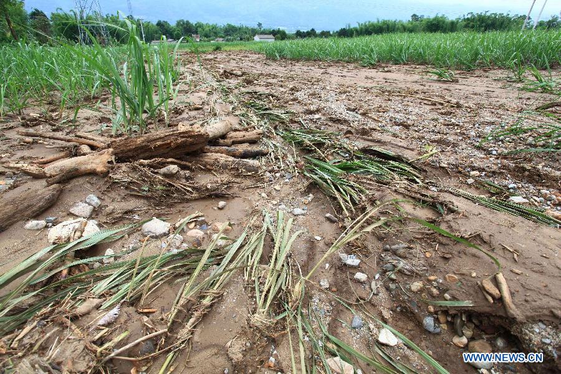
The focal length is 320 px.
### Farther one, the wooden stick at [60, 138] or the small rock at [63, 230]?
The wooden stick

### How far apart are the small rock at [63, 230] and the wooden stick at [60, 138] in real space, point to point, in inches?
Around 31.7 in

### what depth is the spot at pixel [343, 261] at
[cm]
Around 135.6 cm

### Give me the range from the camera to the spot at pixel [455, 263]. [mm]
Around 1241 mm

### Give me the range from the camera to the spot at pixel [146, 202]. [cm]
Around 156.6 cm

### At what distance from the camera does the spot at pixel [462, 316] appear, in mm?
Around 1164 mm

